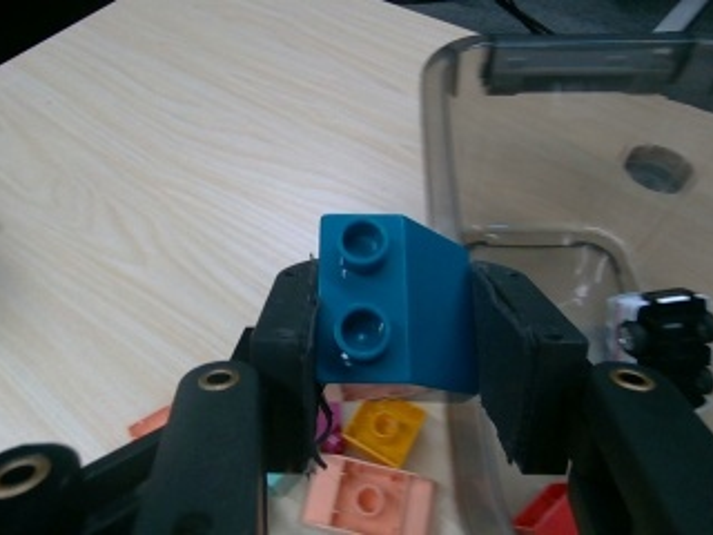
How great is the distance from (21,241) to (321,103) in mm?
250

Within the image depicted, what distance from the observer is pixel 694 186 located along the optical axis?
0.281 meters

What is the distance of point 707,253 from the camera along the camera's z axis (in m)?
0.308

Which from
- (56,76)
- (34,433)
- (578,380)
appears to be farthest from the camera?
(56,76)

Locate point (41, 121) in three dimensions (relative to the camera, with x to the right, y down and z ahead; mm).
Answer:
(-271, -126, 413)

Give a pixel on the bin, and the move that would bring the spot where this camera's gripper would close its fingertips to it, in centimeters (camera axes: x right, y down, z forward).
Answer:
(598, 56), offset (10.9, -10.9, 12.2)

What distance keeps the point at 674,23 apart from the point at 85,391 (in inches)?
72.11

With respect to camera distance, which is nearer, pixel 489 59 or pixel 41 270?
pixel 489 59

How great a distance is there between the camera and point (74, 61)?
1.510ft

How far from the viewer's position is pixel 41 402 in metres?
0.275

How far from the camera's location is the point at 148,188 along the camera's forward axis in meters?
0.364

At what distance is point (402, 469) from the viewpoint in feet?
0.811

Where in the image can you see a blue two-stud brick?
(391, 306)

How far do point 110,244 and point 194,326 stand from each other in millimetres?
97

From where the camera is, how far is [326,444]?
23.1 cm

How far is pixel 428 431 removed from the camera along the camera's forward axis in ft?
0.842

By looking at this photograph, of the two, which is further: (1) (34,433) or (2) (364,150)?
(2) (364,150)

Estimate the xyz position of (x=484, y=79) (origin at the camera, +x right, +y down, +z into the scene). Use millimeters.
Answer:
(64, -95, 243)

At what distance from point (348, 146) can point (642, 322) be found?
9.42 inches
